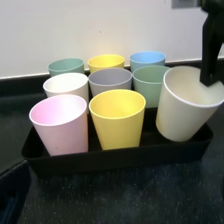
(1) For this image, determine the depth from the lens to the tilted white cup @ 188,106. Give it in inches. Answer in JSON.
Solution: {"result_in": 8.9}
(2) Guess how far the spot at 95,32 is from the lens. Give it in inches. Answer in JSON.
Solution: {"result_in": 17.3}
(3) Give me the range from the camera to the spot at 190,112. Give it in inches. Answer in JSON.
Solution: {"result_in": 9.2}
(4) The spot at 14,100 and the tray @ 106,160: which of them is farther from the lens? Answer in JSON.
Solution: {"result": "spot at 14,100"}
